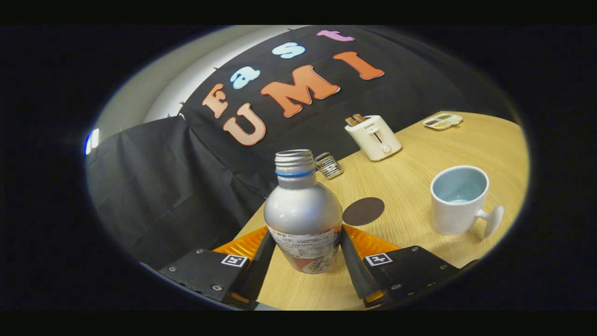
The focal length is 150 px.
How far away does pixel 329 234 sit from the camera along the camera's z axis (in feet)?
0.34

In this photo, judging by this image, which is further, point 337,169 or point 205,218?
point 205,218

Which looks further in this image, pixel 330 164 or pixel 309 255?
pixel 330 164

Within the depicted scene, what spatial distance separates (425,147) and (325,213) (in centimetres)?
42.1

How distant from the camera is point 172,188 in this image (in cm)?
81.8

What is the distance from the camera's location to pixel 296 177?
0.10 meters

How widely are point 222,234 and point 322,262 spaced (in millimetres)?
1148

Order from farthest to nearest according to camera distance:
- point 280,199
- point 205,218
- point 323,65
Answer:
point 205,218
point 323,65
point 280,199

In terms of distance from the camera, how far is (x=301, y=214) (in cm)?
9.7

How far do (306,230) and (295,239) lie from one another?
13 millimetres

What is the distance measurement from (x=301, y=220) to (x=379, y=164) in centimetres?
42.4

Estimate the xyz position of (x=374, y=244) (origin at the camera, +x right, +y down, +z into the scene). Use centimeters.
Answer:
(5.2, 5.8, 9.0)

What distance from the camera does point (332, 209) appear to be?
0.10 meters

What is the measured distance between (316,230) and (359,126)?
43.4 cm

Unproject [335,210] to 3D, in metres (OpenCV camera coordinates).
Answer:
(0.025, 0.031, 0.107)

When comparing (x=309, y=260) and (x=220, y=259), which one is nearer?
(x=220, y=259)

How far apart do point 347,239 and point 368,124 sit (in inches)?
16.36

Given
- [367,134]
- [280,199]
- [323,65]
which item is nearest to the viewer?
[280,199]

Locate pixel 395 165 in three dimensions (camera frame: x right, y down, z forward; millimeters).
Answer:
(265, -27, 373)

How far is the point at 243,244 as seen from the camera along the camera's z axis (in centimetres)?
9.6

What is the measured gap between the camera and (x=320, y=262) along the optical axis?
0.12 meters

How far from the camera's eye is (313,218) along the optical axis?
9.7cm

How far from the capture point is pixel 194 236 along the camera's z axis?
80.2 centimetres
